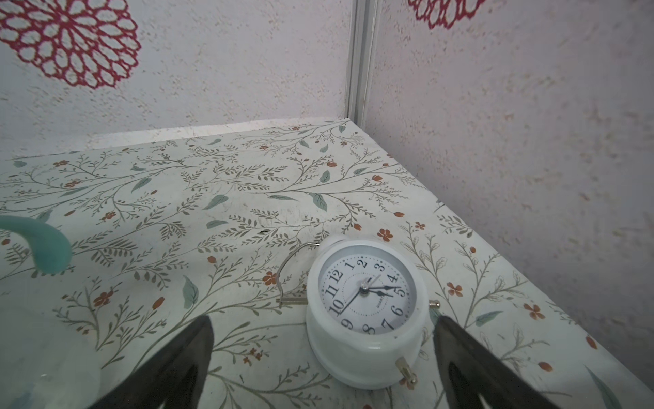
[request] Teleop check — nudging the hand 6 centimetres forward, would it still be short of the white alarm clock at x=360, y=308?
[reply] no
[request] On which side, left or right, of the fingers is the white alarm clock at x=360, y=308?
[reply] right
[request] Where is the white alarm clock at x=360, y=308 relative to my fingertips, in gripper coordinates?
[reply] right: 2.4 centimetres, down: 4.1 centimetres, forward: 4.5 centimetres
